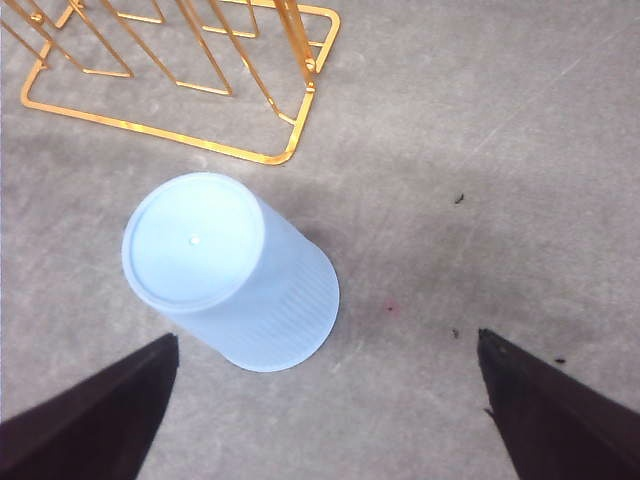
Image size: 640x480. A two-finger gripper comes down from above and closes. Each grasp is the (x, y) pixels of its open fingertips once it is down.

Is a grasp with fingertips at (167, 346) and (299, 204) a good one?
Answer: Yes

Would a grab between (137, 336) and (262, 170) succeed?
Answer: Yes

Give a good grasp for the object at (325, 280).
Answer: [[176, 354], [294, 202]]

